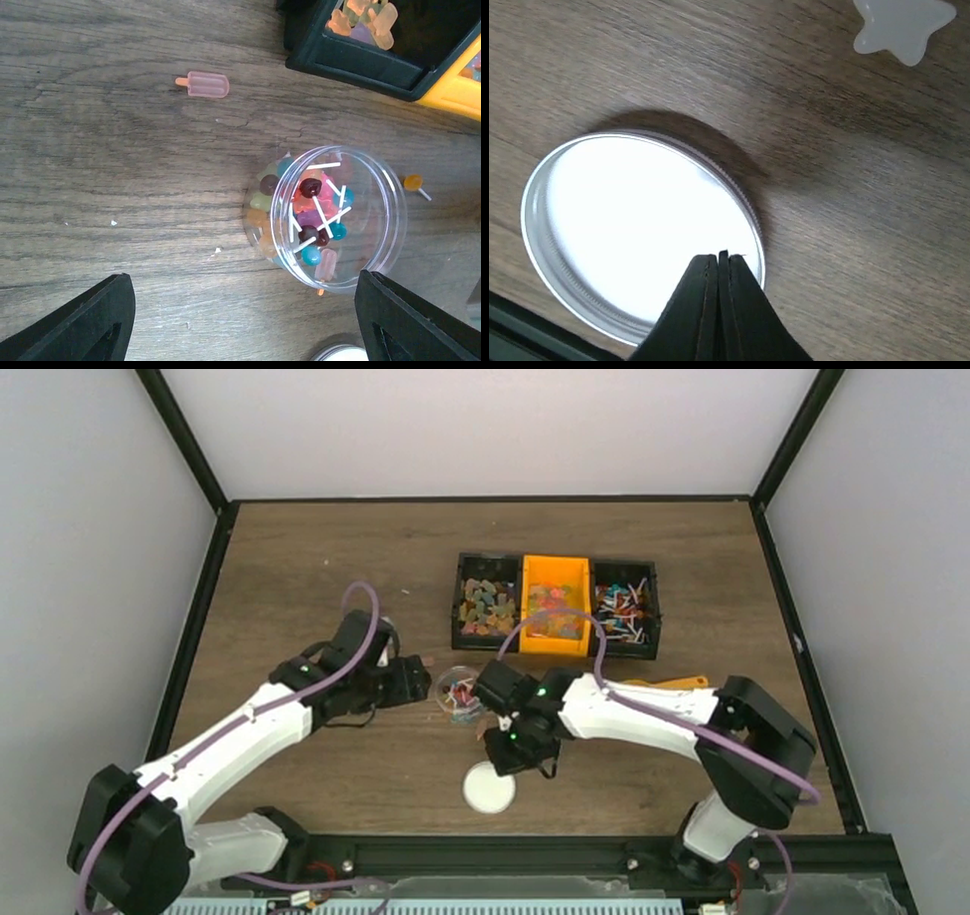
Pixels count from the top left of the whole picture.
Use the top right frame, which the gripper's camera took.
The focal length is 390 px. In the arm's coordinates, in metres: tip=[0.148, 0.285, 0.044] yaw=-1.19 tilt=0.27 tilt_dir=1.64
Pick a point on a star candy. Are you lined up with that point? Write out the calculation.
Star candy: pixel (904, 14)
Where the gripper would land: (740, 218)
Gap right in the picture ~ 0.036 m
Gap up in the picture ~ 0.061 m
Picture right, in the arm's axes = (cos(yaw), sin(yaw)) = (cos(-1.19), sin(-1.19)) = (0.372, -0.928)
Picture up, in the arm's axes = (-sin(yaw), cos(yaw)) = (0.928, 0.372)
Move = gap right * picture right + gap up * picture up = 0.036 * (0.372, -0.928) + 0.061 * (0.928, 0.372) = (0.070, -0.011) m
Target = tip + move = (0.148, 0.285) + (0.070, -0.011) = (0.218, 0.274) m
Distance to move = sqrt(0.070**2 + (-0.011)**2) = 0.071 m
Lined up (within 0.02 m)? 0.071 >= 0.02, so no
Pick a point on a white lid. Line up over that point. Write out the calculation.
White lid: pixel (623, 218)
Where the gripper would land: (740, 218)
Gap right in the picture ~ -0.040 m
Gap up in the picture ~ -0.006 m
Picture right, in the arm's axes = (cos(yaw), sin(yaw)) = (cos(-1.19), sin(-1.19)) = (0.372, -0.928)
Picture up, in the arm's axes = (-sin(yaw), cos(yaw)) = (0.928, 0.372)
Move = gap right * picture right + gap up * picture up = -0.040 * (0.372, -0.928) + (-0.006) * (0.928, 0.372) = (-0.020, 0.035) m
Target = tip + move = (0.148, 0.285) + (-0.020, 0.035) = (0.128, 0.320) m
Distance to move = sqrt((-0.020)**2 + 0.035**2) = 0.040 m
Lined up before the move (within 0.02 m)? 0.040 >= 0.02, so no
